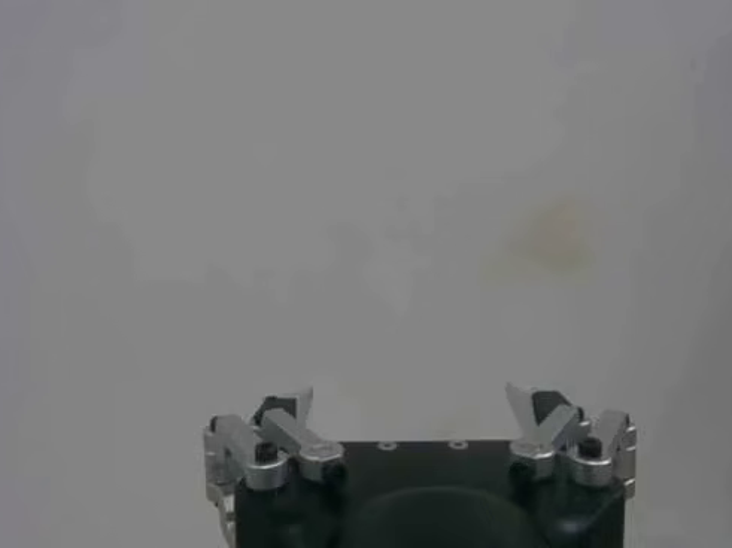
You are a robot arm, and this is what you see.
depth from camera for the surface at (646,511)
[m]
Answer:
I'd say 0.470 m.
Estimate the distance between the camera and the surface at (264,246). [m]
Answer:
It's 0.498 m away.
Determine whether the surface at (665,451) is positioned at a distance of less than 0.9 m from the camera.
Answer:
yes
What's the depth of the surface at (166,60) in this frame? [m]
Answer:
0.520 m.
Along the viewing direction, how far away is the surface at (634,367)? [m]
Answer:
The camera is 0.474 m from the surface at (634,367).
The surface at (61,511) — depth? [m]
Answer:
About 0.537 m.
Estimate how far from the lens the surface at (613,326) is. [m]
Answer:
0.476 m or so.
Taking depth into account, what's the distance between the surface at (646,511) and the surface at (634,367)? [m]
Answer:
Straight line: 0.145 m.
